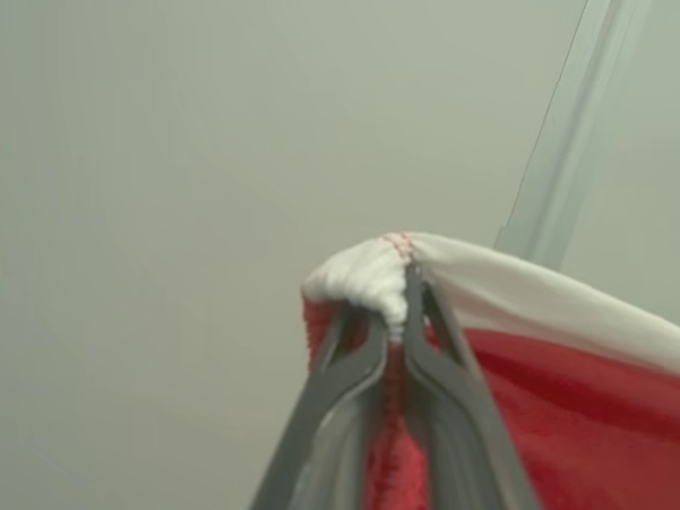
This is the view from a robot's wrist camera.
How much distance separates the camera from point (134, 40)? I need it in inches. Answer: Depth: 15.1 inches.
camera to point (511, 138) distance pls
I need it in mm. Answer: 497 millimeters from the camera.
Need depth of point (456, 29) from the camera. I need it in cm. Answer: I'd say 47.1 centimeters.
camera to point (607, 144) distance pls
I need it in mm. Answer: 535 millimeters.
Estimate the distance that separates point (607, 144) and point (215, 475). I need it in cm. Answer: 46.9 centimeters
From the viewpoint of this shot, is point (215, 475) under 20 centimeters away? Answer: no
